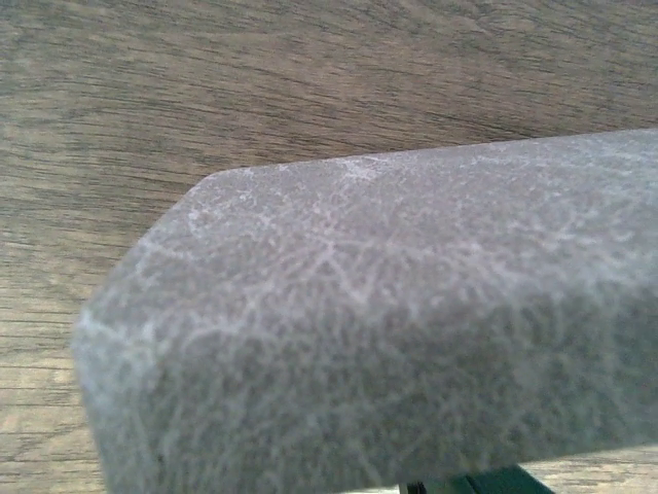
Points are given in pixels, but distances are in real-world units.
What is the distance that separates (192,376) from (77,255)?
0.324 feet

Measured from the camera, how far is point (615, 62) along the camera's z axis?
10.8cm

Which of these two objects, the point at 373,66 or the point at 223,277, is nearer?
the point at 223,277

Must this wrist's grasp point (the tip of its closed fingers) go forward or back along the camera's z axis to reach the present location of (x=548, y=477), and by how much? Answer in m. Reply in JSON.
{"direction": "forward", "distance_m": 0.041}

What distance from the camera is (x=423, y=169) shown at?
6.5 centimetres

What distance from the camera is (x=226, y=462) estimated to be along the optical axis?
30 mm

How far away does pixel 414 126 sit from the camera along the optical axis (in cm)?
10.7

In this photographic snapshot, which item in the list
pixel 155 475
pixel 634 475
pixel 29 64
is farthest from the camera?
pixel 634 475

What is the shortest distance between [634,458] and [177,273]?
0.171 meters

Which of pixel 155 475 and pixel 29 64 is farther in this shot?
pixel 29 64

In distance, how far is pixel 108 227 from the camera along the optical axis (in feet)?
0.345

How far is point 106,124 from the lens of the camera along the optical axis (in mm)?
100

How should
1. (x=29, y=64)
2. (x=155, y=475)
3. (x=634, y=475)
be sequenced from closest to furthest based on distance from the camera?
(x=155, y=475) → (x=29, y=64) → (x=634, y=475)

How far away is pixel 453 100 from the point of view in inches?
4.19

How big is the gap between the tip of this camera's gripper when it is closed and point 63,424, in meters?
0.083

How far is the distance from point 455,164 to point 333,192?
0.93 inches

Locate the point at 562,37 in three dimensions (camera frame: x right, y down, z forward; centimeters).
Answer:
(6.1, -5.6, 10.5)

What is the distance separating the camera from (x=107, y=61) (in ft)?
0.318

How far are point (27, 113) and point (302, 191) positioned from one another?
0.279ft

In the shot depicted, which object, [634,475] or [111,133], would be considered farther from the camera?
[634,475]

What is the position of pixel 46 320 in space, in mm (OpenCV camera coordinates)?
(-78, 19, 109)

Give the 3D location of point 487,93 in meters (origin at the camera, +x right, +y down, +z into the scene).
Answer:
(0.041, -0.042, 0.107)

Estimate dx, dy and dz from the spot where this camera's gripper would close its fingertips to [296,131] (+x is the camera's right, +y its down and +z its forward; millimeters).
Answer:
(-10, -66, 9)

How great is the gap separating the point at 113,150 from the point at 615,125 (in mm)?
136

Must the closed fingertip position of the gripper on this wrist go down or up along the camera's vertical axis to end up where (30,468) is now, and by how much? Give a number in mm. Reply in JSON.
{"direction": "down", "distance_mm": 30}

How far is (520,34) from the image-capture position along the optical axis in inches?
4.10
